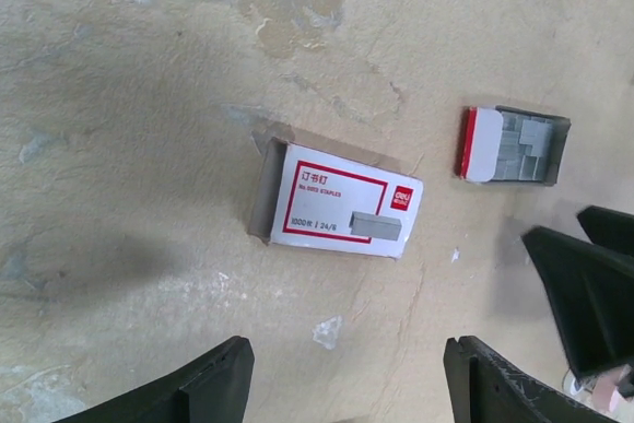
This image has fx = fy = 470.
Report the depth value at the red-and-white cardboard box at (337,201). Measure in mm. A rough figure will do. Digits only. Answer: 183
Does the red-and-white cardboard box at (337,201) have a width larger than 70mm? Answer: Nope
